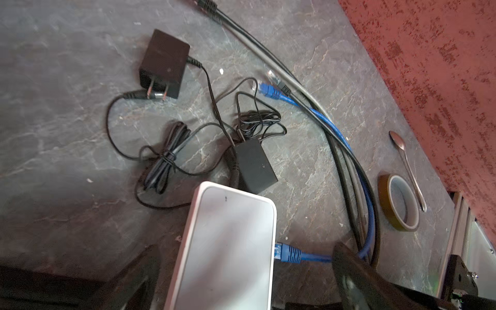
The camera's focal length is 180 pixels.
Input: Going from the bottom of the image toward the top, which do you get to later: the power adapter seen at (255,166) or the blue plug seen at (285,253)?
Output: The power adapter.
Input: Which is safer from a crop that removes the bottom part of the photo, the power adapter seen at (255,166) or the blue plug seen at (285,253)?
Output: The power adapter.
